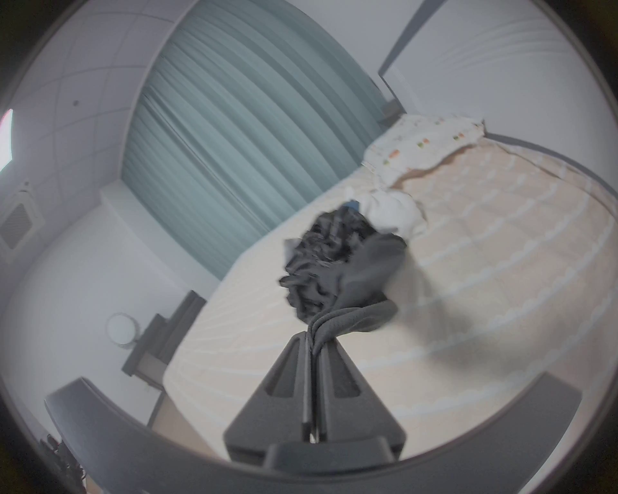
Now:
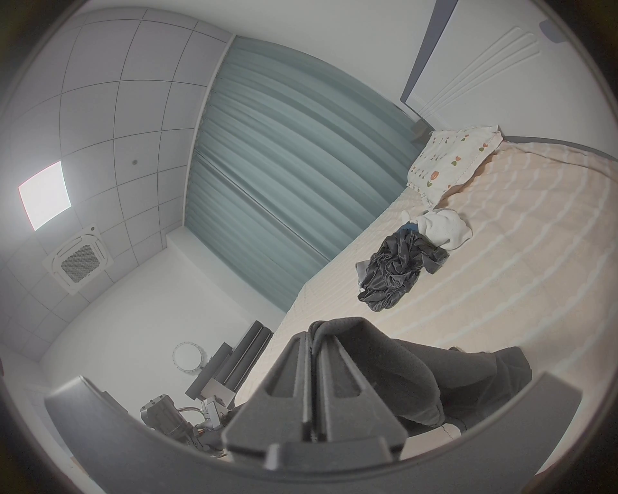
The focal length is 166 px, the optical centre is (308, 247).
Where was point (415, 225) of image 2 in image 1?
[357, 203]
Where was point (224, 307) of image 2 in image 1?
[158, 274]
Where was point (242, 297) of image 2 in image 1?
[176, 263]
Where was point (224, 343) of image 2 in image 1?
[157, 314]
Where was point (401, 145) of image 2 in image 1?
[366, 123]
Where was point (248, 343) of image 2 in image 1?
[182, 313]
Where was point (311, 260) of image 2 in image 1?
[251, 228]
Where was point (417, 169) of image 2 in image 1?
[377, 147]
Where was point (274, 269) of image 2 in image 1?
[211, 235]
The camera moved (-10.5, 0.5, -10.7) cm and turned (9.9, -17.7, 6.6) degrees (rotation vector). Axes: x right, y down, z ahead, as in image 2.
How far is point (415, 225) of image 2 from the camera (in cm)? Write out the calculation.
In image 1: (357, 203)
Lens distortion: too large to triangulate
Estimated depth: about 47.1 cm
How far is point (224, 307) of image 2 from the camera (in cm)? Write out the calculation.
In image 1: (158, 274)
Lens distortion: too large to triangulate
Estimated depth: about 286.9 cm
